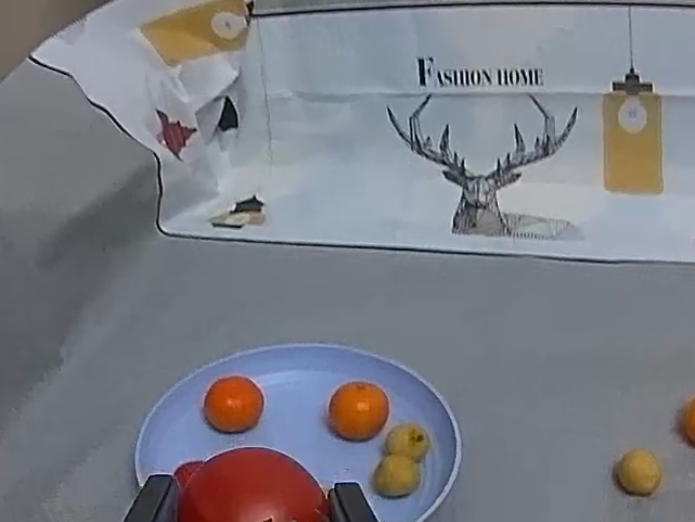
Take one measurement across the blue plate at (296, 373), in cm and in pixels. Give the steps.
Physical size ≈ 19.8 cm
Edges: (161, 398), (460, 459)
Apparent size = √((460 - 161)² + (459 - 398)²) = 305 px
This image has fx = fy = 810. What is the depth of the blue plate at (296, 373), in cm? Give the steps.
Depth = focal length × physical size / apparent size = 810 × 19.8 / 305 = 52.6 cm
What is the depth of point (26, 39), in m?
1.161
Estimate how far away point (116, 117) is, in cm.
71.8
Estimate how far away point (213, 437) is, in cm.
52.6
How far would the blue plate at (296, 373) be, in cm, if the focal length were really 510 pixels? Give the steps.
Depth = focal length × physical size / apparent size = 510 × 19.8 / 305 = 33.1 cm
